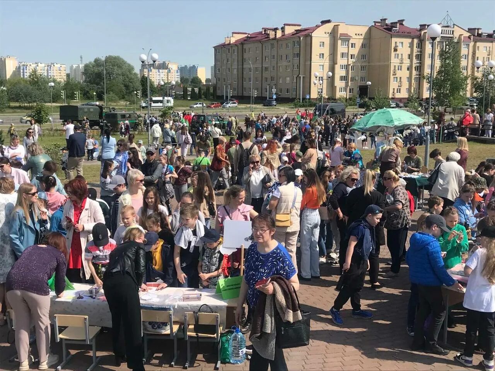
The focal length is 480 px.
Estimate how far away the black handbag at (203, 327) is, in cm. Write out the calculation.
Edge pixels: (205, 304), (205, 334)
True size: about 31.7 cm
Apparent size = 334 - 304 = 30 px
Depth = focal length * true size / apparent size = 480 * 31.7 / 30 = 507.2 cm
